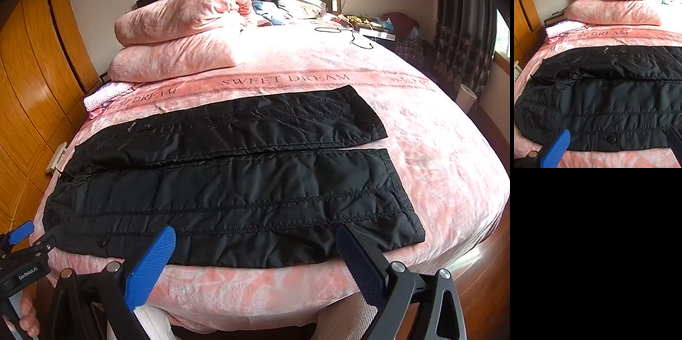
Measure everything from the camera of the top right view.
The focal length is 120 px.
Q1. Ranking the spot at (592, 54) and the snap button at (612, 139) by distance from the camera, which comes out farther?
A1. The spot at (592, 54).

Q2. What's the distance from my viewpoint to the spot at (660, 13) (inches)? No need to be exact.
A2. 22 inches.

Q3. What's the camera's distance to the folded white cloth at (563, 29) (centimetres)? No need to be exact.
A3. 73 centimetres.

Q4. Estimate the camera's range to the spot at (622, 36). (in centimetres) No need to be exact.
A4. 56 centimetres.

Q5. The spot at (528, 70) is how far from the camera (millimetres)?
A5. 601 millimetres.

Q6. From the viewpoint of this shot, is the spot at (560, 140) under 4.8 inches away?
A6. Yes.

